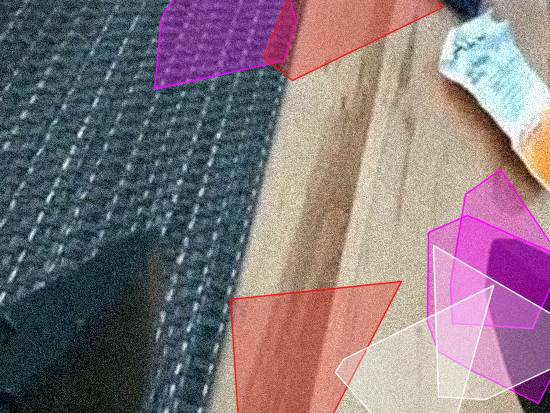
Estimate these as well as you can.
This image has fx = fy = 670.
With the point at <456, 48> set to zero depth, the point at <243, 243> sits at -3.6 inches.
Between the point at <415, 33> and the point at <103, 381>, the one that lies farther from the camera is the point at <415, 33>.
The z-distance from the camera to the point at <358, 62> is 9.5 inches.
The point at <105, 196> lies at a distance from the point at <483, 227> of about 5.4 inches.
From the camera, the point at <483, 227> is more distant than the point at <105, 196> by 2.7 inches.
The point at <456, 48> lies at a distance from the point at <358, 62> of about 2.3 inches.
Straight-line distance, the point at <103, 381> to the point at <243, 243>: 4.1 inches.
